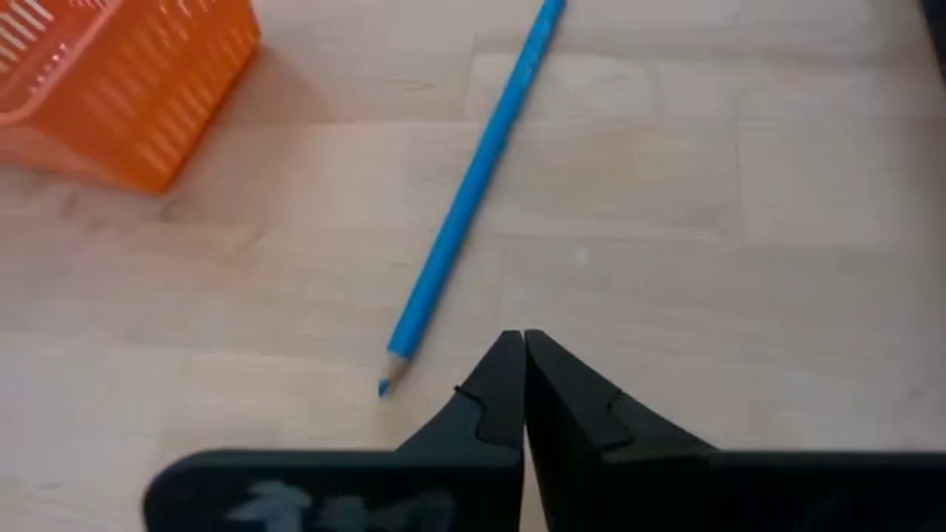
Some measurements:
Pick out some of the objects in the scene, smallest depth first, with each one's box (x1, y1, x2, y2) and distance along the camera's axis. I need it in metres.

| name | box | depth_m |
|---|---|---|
| blue pencil | [378, 0, 566, 396] | 0.145 |
| orange plastic basket | [0, 0, 260, 192] | 0.157 |

